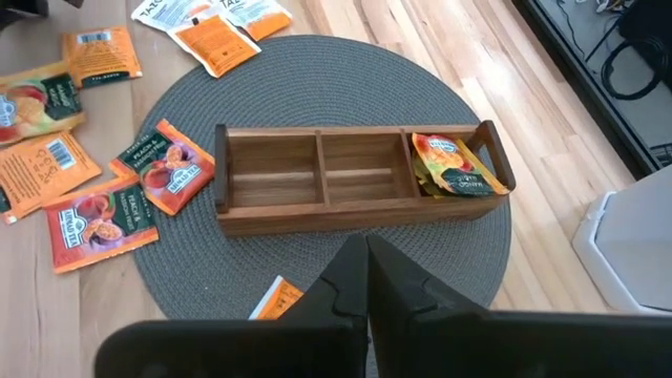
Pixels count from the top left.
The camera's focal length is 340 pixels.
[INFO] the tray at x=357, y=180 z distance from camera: 0.327 metres.
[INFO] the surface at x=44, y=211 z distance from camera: 0.278 metres.
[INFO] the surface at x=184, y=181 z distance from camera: 0.302 metres.
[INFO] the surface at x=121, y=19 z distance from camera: 0.377 metres.
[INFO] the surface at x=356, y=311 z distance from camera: 0.061 metres.
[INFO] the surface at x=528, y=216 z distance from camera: 0.350 metres.
